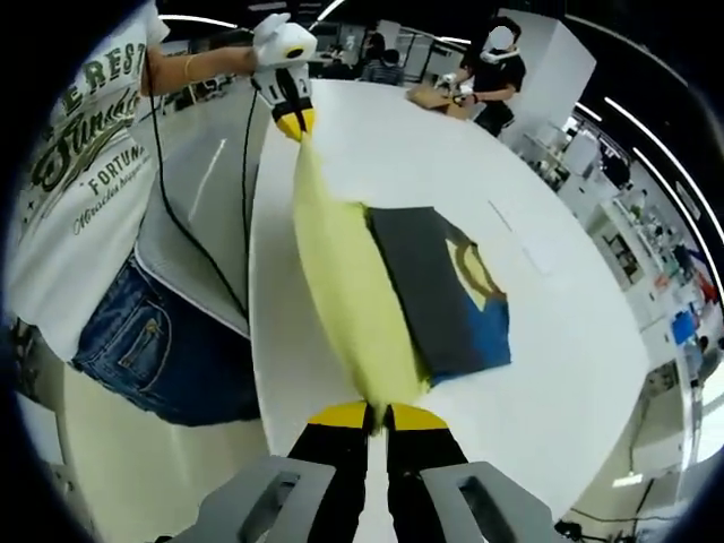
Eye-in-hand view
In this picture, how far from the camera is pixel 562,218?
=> 689mm
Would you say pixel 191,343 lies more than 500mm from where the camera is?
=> no
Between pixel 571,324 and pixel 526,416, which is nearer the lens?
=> pixel 526,416
